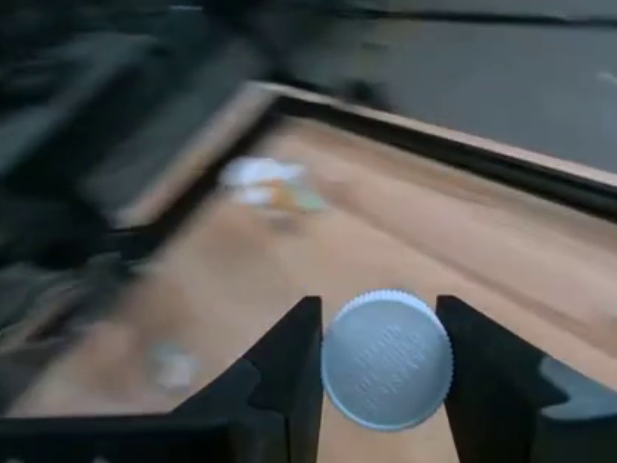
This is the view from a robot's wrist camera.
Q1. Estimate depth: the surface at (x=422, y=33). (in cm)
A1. Roughly 235.8 cm from the viewpoint.

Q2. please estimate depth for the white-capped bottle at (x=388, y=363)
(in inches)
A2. It's about 3.3 in away.

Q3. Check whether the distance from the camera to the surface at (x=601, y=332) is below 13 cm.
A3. No

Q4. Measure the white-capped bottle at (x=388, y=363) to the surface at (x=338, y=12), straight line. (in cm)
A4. That's roughly 332.7 cm.

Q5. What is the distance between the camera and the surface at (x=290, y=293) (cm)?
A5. The camera is 50.3 cm from the surface at (x=290, y=293).

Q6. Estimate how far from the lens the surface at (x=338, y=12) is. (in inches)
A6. Looks like 121.0 in.

